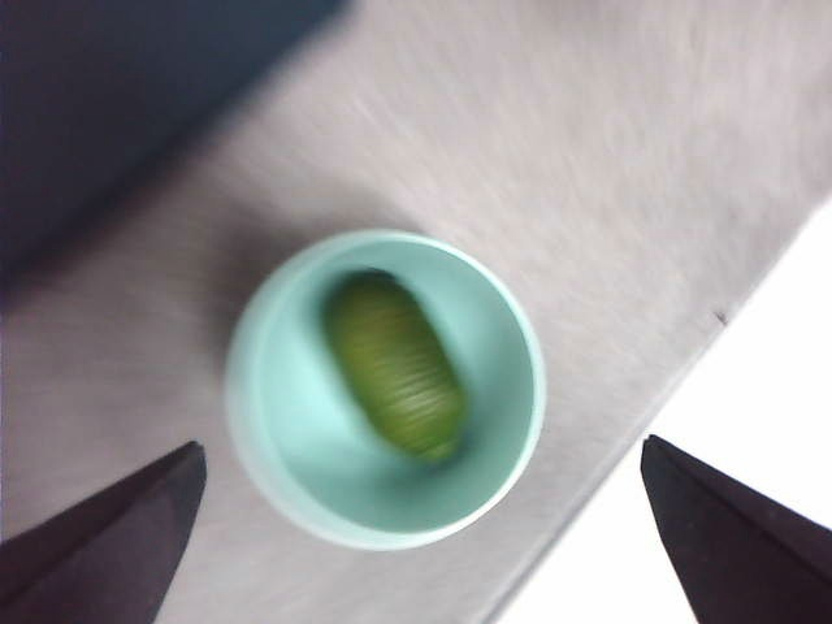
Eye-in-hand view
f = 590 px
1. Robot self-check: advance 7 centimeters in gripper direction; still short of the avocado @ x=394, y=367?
yes
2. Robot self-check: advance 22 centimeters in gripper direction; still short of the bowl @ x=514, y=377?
no
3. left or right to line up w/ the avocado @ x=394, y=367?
left
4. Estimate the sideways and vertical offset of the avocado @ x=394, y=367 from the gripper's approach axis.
left: 1.4 centimeters, down: 3.4 centimeters
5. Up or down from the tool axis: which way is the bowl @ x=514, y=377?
down
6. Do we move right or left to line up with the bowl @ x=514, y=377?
right
